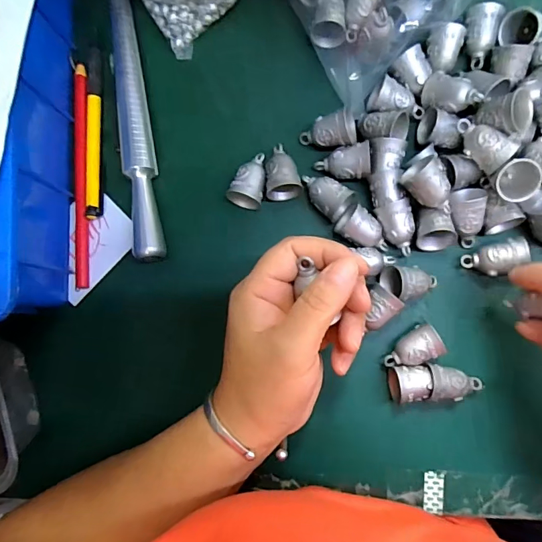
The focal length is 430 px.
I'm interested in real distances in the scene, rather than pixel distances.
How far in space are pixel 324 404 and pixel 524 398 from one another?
13.5 cm

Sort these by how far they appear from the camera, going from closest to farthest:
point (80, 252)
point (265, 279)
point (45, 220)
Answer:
point (265, 279), point (45, 220), point (80, 252)

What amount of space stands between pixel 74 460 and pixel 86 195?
191mm

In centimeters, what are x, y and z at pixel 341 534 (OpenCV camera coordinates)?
(3.4, 12.8, 20.1)

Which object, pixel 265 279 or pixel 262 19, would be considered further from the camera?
pixel 262 19

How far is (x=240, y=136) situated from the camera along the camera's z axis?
0.321m

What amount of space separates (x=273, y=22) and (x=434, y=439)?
31.8cm

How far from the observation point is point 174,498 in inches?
8.62

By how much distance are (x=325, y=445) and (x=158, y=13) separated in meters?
0.325

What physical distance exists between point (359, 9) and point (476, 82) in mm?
93

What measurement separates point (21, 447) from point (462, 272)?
0.329 metres

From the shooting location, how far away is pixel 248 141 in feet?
1.048

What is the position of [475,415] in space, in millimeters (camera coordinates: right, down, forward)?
(139, 98, 287)

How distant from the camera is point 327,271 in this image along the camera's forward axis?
0.700 feet

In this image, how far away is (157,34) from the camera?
32.5 centimetres

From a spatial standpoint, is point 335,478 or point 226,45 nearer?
point 335,478

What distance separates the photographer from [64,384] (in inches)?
12.02

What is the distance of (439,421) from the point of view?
28.6 cm

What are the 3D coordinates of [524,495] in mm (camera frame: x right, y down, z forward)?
(168, 149, 277)

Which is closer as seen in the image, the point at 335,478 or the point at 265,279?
the point at 265,279

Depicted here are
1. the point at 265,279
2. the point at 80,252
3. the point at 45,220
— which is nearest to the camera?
the point at 265,279

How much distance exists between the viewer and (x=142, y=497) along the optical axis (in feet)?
0.739

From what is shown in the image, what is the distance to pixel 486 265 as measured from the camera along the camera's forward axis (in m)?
0.281
